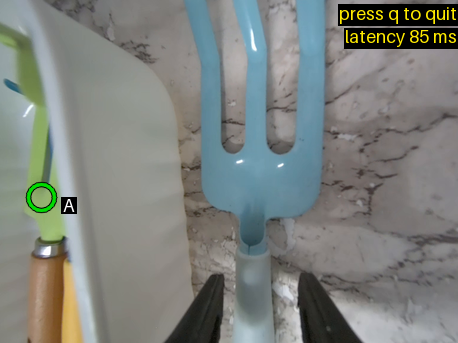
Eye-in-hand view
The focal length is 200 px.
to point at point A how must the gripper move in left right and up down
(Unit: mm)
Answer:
left: 151 and up: 12
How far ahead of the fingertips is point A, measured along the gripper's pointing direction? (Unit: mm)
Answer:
54
